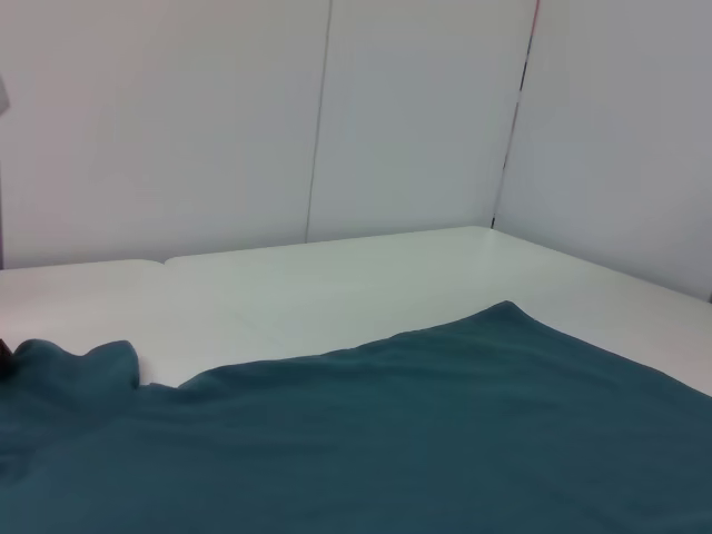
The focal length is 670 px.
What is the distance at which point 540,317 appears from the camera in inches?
30.06

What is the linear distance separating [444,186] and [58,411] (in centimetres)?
77.0

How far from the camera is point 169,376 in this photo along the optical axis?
52.0 centimetres

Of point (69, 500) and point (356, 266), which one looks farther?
point (356, 266)

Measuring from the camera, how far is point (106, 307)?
0.634 meters

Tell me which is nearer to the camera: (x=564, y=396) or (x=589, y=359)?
(x=564, y=396)

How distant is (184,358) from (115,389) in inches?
3.37

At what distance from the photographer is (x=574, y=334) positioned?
72.5cm

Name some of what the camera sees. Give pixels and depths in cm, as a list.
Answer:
- shirt (389, 446): 45.7 cm

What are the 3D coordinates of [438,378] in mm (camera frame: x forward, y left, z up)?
(567, -64, -93)

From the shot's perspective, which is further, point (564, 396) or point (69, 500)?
point (564, 396)

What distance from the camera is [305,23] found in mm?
841

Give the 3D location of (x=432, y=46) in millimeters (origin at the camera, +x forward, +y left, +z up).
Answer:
(977, -99, 321)

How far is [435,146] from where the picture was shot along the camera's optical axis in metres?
1.054

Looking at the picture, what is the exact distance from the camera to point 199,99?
79.3 centimetres

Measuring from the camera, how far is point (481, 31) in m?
1.024

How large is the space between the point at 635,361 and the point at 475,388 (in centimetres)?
20.9

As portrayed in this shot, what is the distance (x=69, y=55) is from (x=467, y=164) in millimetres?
633
